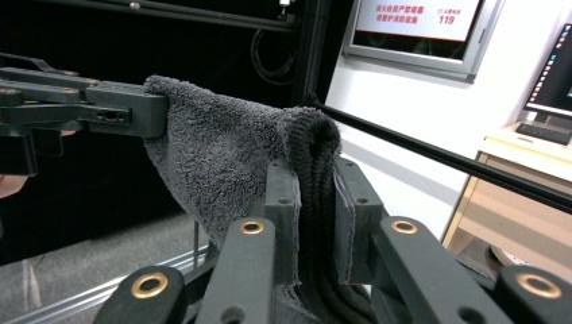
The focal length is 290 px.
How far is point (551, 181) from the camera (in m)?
0.97
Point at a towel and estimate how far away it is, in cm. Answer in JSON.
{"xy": [230, 134], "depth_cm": 15.7}
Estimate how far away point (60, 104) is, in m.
0.15
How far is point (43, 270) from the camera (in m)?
1.17
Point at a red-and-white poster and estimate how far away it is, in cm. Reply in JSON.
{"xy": [417, 18], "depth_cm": 118.5}
